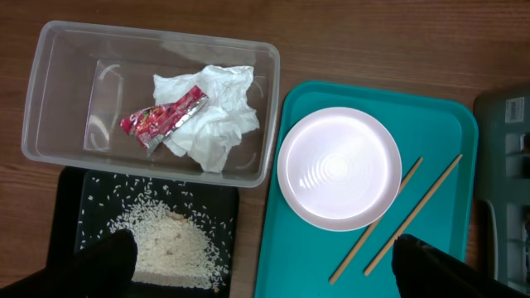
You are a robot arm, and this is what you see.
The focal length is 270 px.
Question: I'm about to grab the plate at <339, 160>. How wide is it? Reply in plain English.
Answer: 18.8 centimetres, roughly.

